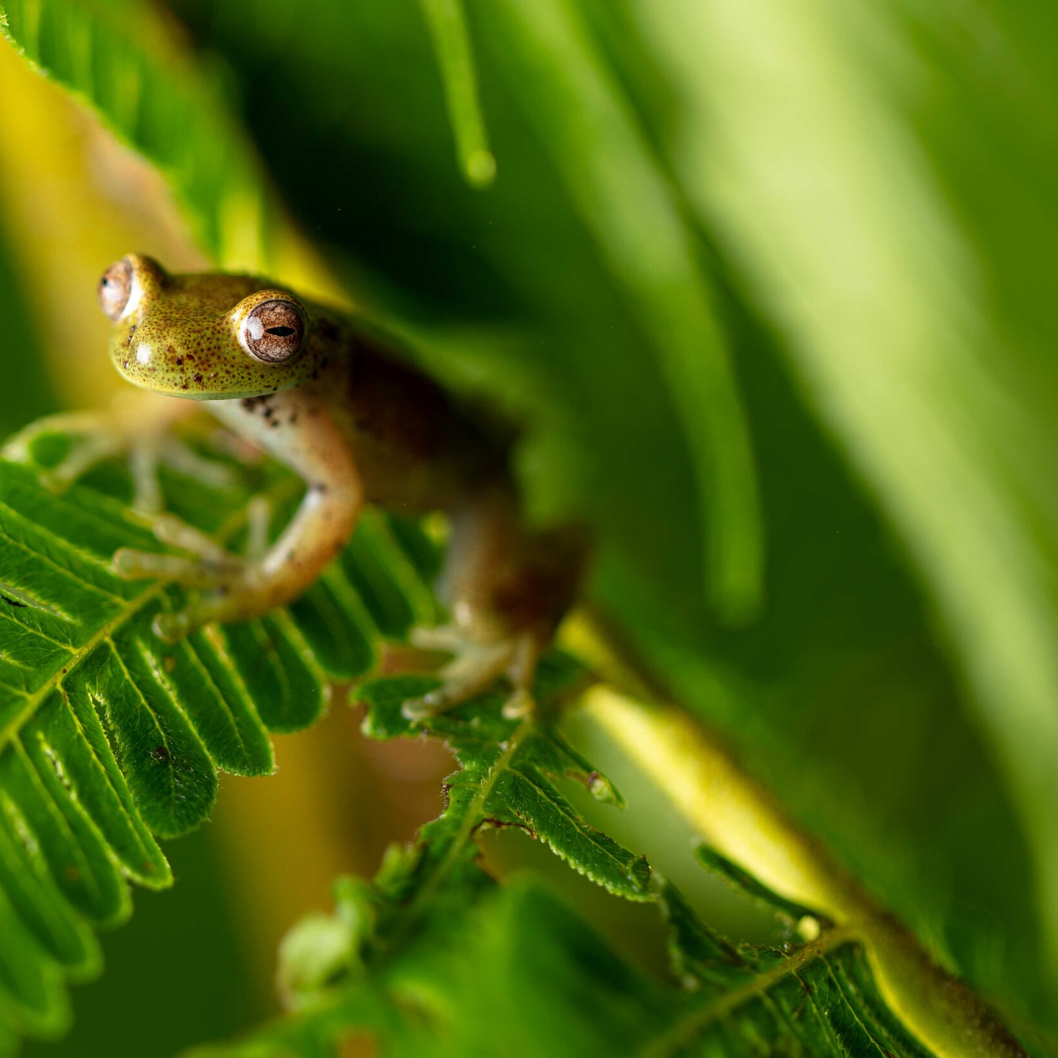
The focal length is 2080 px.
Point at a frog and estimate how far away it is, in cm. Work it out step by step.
Position in the image: (341, 466)
Endpoints: (101, 298), (552, 634)
Apparent size = sqrt((552 - 101)**2 + (634 - 298)**2) = 562 px
Real size ~ 2.8 cm
Distance = focal length * real size / apparent size = 2080 * 2.8 / 562 = 10.4 cm
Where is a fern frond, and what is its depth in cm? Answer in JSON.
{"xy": [8, 781], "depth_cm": 7.5}
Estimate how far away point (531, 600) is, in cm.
10.1
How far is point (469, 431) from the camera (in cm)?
11.3
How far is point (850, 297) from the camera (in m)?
0.101
